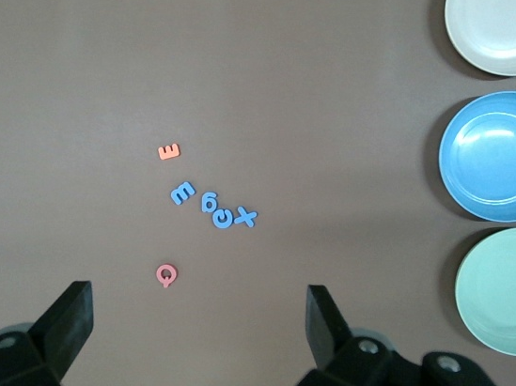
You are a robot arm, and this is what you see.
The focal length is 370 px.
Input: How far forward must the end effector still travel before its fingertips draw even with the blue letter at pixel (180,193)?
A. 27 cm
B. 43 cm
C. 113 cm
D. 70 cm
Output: B. 43 cm
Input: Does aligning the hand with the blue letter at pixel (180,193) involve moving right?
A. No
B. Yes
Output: A. No
